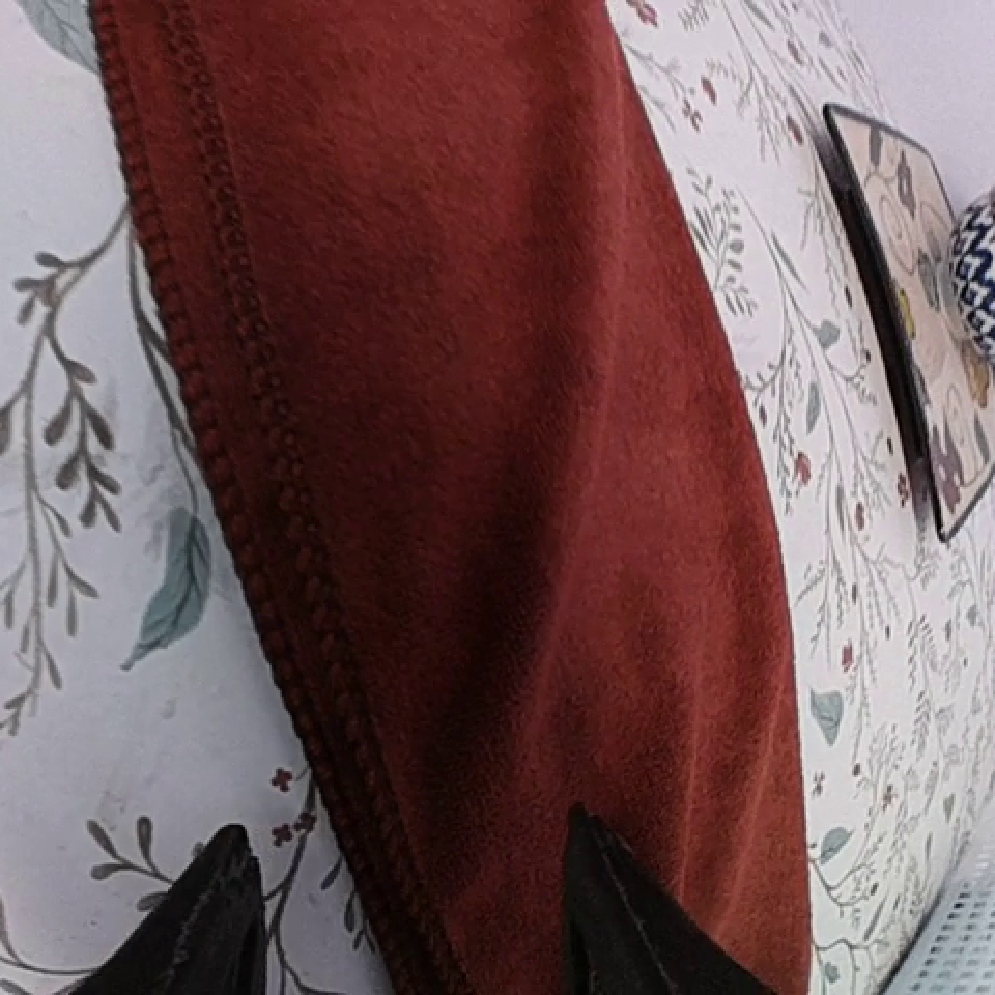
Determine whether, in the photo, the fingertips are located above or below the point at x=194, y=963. Above.
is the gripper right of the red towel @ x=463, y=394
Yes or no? No.
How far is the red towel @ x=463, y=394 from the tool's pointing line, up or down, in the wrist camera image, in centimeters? 4.8 cm up.
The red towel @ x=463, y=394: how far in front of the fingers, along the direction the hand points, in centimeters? 6.4 cm.
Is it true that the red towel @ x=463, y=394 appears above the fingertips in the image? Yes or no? Yes.
